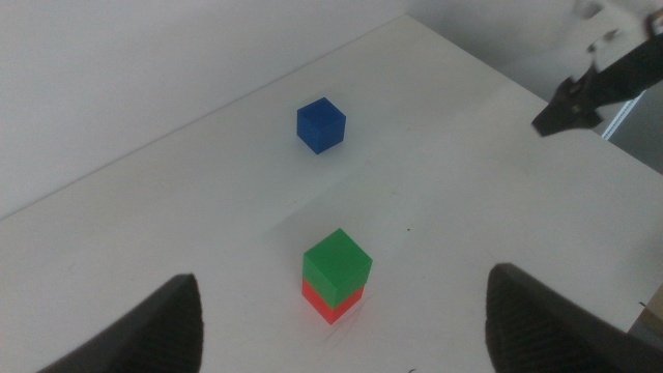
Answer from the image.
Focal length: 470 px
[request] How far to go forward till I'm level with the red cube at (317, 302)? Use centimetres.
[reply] 34.6
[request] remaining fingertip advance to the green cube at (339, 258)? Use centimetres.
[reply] 32.2
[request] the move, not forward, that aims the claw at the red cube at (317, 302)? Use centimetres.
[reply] left: 2.0, down: 24.7
